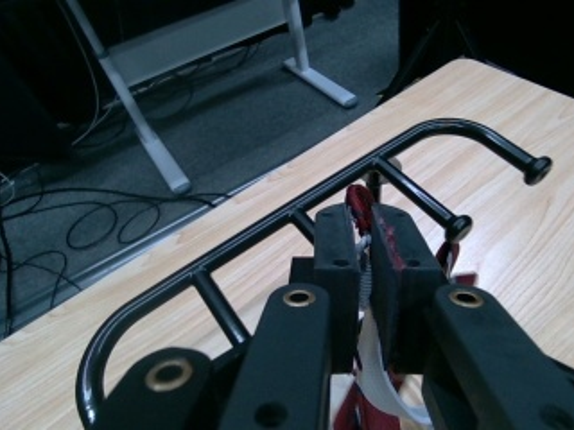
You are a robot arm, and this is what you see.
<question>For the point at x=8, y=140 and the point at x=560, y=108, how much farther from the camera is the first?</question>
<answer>99 cm</answer>
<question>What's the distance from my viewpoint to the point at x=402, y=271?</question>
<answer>8 cm</answer>
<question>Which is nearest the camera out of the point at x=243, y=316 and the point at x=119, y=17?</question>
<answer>The point at x=243, y=316</answer>
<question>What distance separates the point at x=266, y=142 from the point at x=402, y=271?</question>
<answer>147 cm</answer>
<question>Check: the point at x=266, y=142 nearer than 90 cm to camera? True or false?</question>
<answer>False</answer>
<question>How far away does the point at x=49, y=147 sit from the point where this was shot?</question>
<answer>140 cm</answer>
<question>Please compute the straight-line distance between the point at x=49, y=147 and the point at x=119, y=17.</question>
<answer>51 cm</answer>
